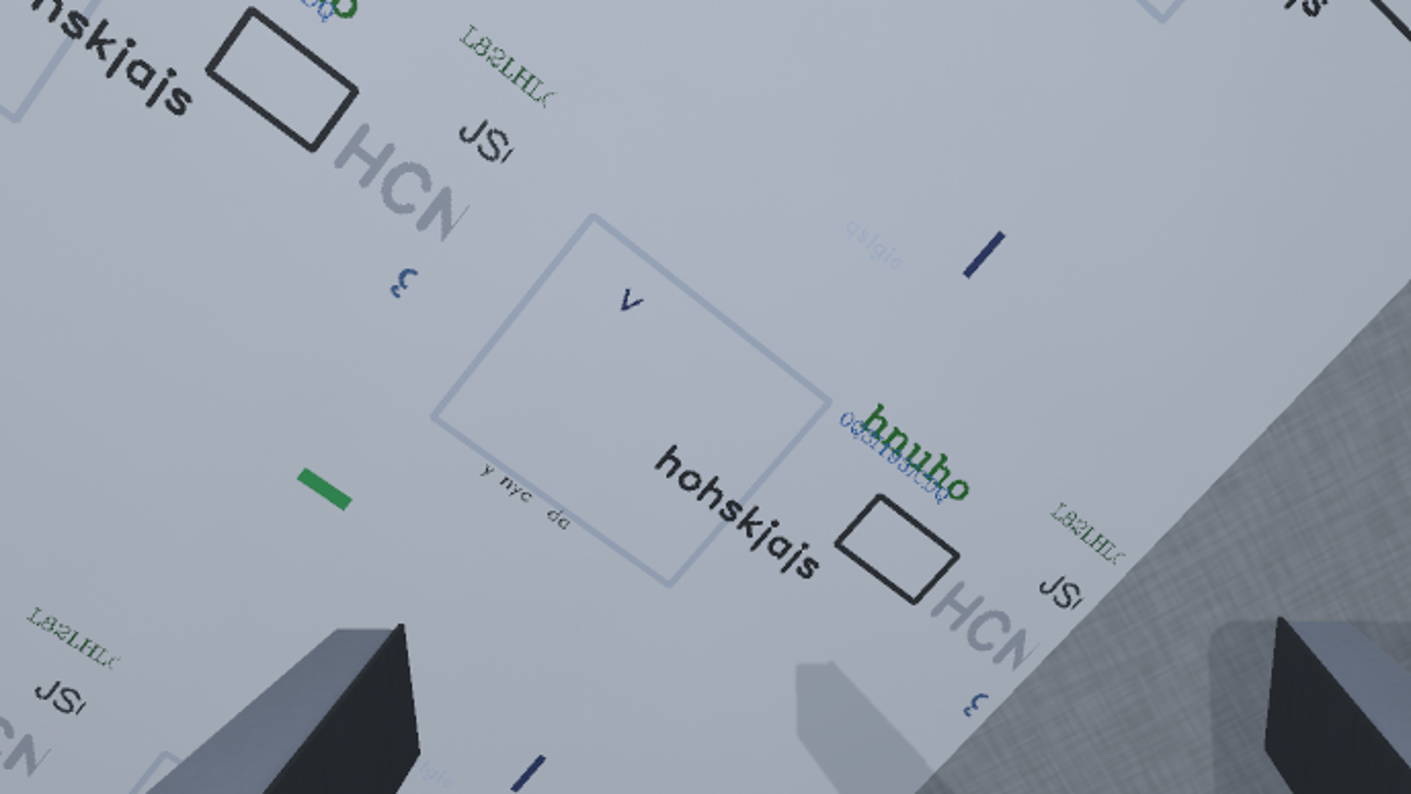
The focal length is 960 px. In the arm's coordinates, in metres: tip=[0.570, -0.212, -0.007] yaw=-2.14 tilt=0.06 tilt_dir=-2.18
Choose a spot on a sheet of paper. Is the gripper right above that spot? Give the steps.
Sheet of paper: at (659, 263)
Spot straight below the gripper: (811, 429)
Offset right in the image ≈ -0.026 m
Offset up in the image ≈ 0.031 m
Image right, in the arm's axes = (cos(yaw), sin(yaw)) = (cos(-2.14), sin(-2.14)) = (-0.539, -0.842)
Image up, in the arm's axes = (-sin(yaw), cos(yaw)) = (0.842, -0.539)
Move = offset right × image right + offset up × image up = -0.026 × (-0.539, -0.842) + 0.031 × (0.842, -0.539) = (0.040, 0.005) m
Target = tip + move = (0.570, -0.212) + (0.040, 0.005) = (0.610, -0.207) m
Length of the move = √(0.040² + 0.005²) = 0.040 m
Lined up (within 0.02 m)? 0.040 ≥ 0.02, so no
